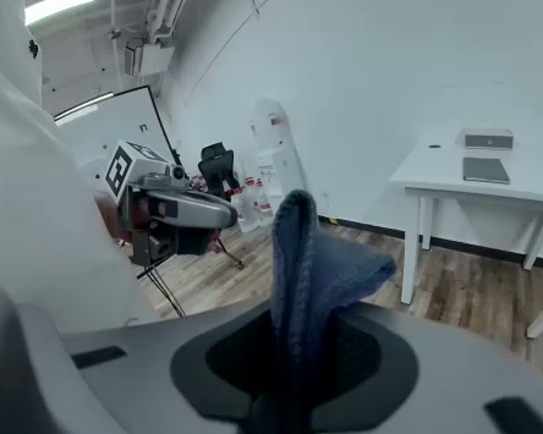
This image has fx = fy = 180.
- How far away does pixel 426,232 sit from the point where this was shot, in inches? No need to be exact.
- 37 inches.
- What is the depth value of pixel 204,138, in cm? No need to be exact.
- 302 centimeters.
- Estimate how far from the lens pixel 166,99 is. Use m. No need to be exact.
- 3.68 meters.
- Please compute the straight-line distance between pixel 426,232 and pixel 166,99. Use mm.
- 5276 millimeters.
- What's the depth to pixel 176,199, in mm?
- 205 millimeters.
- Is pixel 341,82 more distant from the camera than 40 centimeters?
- Yes.
